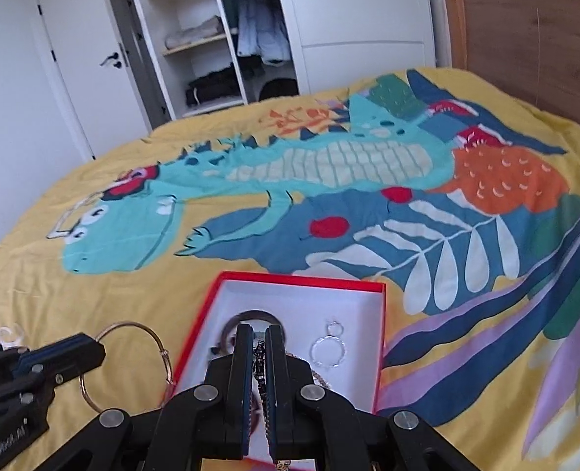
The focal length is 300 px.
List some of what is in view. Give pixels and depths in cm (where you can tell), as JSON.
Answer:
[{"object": "door", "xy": [75, 69], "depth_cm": 151.1}, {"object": "thin chain", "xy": [260, 366]}, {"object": "large silver ring", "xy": [150, 332]}]

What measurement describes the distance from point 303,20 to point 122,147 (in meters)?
1.00

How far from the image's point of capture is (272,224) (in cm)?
48.9

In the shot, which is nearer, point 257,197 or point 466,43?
point 257,197

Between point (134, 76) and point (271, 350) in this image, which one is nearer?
point (271, 350)

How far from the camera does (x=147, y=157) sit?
0.89 m

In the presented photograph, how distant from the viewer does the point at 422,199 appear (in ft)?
1.57

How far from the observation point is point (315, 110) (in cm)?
90.8

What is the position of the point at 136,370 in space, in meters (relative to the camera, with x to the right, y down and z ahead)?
(-0.188, 0.168, 0.314)

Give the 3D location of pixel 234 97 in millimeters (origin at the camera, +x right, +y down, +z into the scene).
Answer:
(-281, -746, 1489)

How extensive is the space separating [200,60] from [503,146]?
68.74 inches

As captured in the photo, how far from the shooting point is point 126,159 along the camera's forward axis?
3.160 ft

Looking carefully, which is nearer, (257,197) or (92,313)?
(92,313)

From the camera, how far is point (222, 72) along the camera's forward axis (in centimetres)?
142.4

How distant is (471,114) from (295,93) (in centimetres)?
130.6

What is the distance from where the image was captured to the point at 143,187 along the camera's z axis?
705mm

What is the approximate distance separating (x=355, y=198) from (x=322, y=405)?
1.497 feet

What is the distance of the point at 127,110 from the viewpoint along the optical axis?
5.325 ft
